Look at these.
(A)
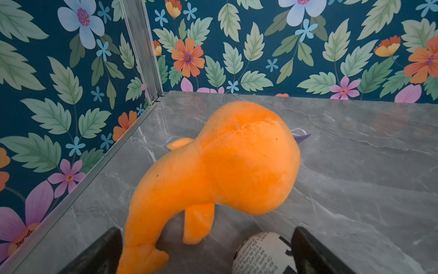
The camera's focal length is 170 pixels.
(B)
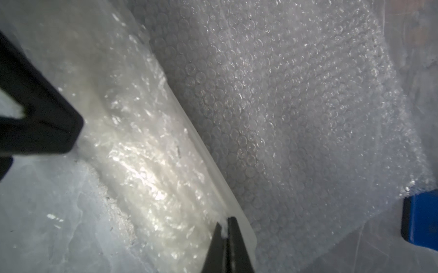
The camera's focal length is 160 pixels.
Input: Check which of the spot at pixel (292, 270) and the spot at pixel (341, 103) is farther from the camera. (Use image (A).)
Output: The spot at pixel (341, 103).
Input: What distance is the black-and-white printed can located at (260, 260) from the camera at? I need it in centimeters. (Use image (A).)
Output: 14.5 cm.
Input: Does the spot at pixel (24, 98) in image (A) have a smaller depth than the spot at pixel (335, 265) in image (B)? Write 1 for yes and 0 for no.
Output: 0
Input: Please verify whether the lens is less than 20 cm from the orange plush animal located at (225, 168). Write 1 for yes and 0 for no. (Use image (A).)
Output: 1
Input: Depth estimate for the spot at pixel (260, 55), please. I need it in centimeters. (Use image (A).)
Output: 41.5 cm.
